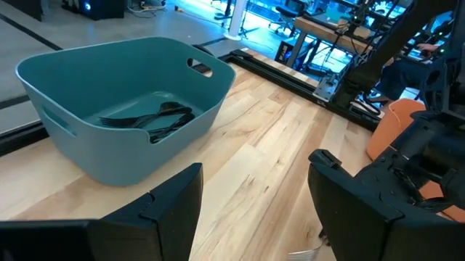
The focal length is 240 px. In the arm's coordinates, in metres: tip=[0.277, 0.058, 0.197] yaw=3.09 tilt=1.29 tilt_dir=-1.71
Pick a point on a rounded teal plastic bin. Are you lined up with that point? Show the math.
Rounded teal plastic bin: at (109, 80)
Where the gripper would land, going straight down: below the picture
Offset right in the picture ≈ -0.189 m
Offset up in the picture ≈ 0.287 m
Picture right, in the arm's axes = (cos(yaw), sin(yaw)) = (cos(3.09), sin(3.09)) = (-0.999, 0.052)
Picture up, in the arm's axes = (-sin(yaw), cos(yaw)) = (-0.052, -0.999)
Move = offset right × picture right + offset up × picture up = -0.189 × (-0.999, 0.052) + 0.287 × (-0.052, -0.999) = (0.174, -0.297) m
New position = tip + move = (0.277, 0.058) + (0.174, -0.297) = (0.451, -0.239) m
Length of the move = √(0.174² + (-0.297)²) = 0.344 m
Lined up (within 0.02 m)? 0.344 ≥ 0.02, so no
